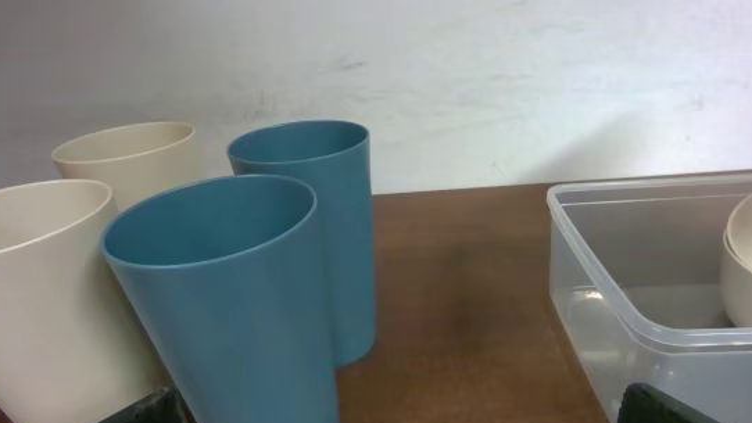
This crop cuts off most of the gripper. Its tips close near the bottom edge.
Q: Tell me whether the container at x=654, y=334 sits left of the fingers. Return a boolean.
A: False
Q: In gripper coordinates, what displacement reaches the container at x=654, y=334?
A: 122 millimetres right, 62 millimetres down and 109 millimetres forward.
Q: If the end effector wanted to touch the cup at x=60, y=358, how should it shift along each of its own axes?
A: 176 millimetres left, 77 millimetres down and 108 millimetres forward.
